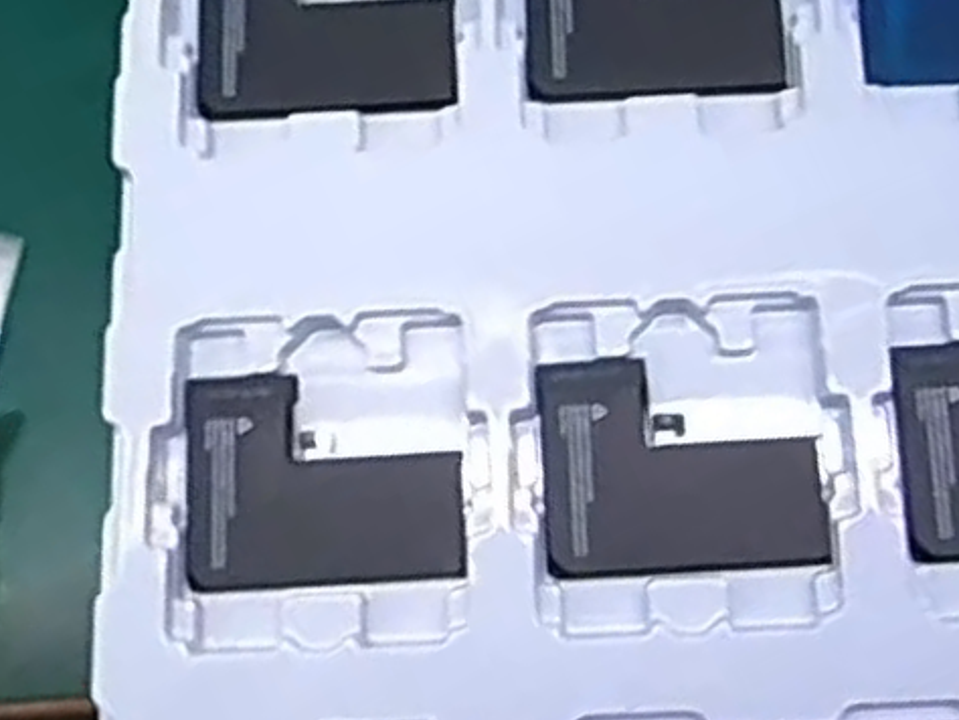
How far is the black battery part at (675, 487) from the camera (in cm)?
36.2
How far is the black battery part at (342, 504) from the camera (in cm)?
36.2
